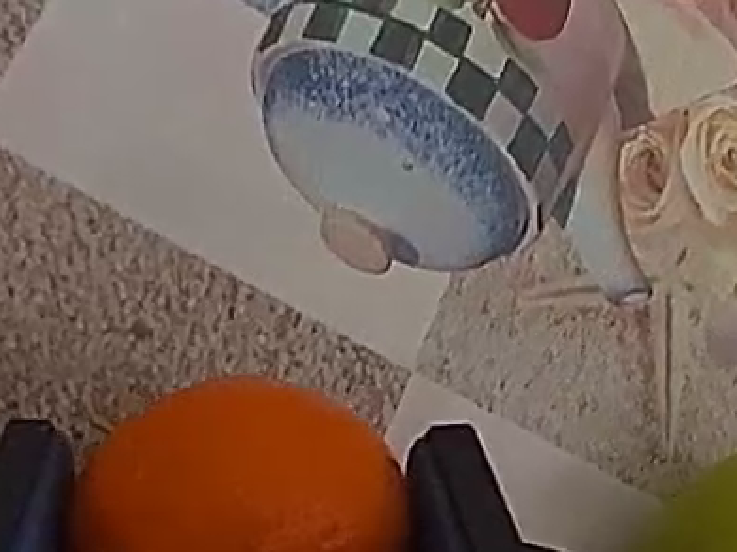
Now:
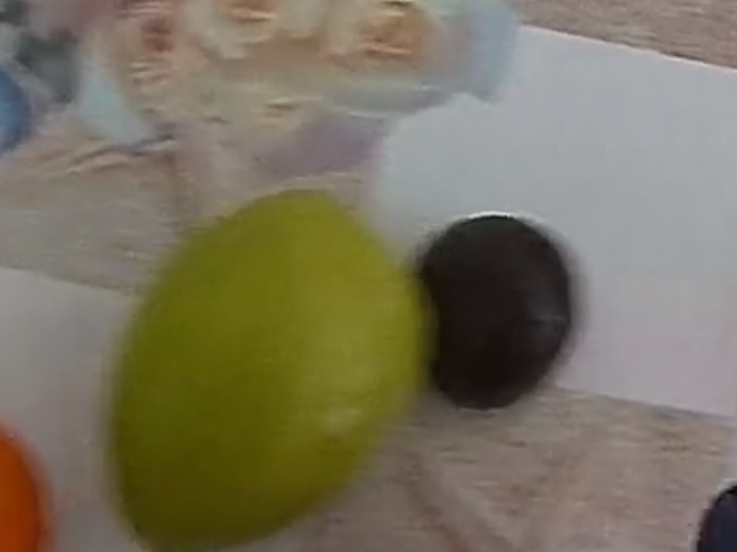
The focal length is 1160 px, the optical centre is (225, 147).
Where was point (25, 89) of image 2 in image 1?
[520, 190]
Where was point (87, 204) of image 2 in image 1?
[565, 349]
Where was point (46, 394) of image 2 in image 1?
out of view
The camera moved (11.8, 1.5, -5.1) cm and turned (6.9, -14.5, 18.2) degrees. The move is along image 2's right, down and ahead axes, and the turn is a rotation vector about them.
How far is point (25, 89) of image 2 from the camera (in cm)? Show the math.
Same point in image 1: (520, 190)
Lens distortion: small
Without the rotation = (520, 190) rotated by (-6.9, 14.5, -18.2) degrees = (883, 186)
Parallax in x = 883 - 25 = 858 px
Pixels from centre = 883 - 225 = 658 px
Depth = (focal length * move right - pixels from centre * move ahead) / parallax = (1160 * 11.8 - 658 * (-5.1)) / 858 = (13688 - (-3355.8)) / 858 = 17043.8 / 858 = 19.9 cm
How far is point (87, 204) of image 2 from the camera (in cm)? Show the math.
Same point in image 1: (565, 349)
Lens distortion: too large to triangulate
Depth ≈ 18.9 cm
